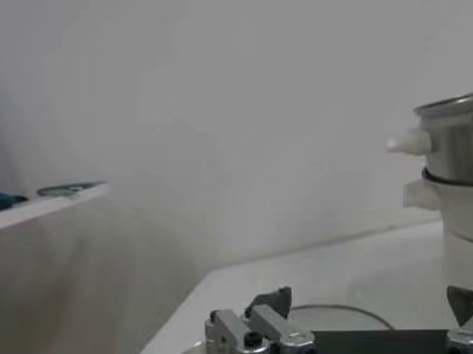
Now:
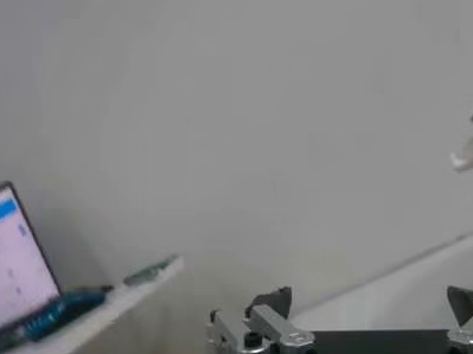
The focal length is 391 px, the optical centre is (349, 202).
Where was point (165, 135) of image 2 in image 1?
[119, 54]
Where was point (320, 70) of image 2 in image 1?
[294, 32]
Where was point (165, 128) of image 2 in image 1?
[121, 47]
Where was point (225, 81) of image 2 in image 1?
[196, 16]
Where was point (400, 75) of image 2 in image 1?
[370, 58]
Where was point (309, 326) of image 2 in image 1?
[224, 279]
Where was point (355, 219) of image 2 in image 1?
[294, 187]
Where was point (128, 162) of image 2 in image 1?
[73, 72]
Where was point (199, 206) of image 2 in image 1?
[140, 136]
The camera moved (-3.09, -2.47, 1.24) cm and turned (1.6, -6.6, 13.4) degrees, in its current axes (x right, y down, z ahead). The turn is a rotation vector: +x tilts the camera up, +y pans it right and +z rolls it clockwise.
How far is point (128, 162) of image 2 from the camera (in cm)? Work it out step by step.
Same point in image 1: (73, 72)
Lens distortion: too large to triangulate
Depth by eye ≈ 74.0 cm
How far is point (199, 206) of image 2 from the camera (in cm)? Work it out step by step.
Same point in image 1: (140, 136)
Lens distortion: small
With the camera's turn undone = (140, 136) rotated by (-1.6, 6.6, -13.4) degrees = (187, 193)
Disparity in y = 193 − 206 = -13 px
Pixels from centre = 193 − 202 = -9 px
Depth = (focal length × move down − pixels from centre × move ahead) ÷ disparity = (391 × (-2.47) − (-9) × 1.24) ÷ (-13) = (-965.77 − (-11.16)) ÷ (-13) = -954.61 ÷ (-13) = 73.4 cm
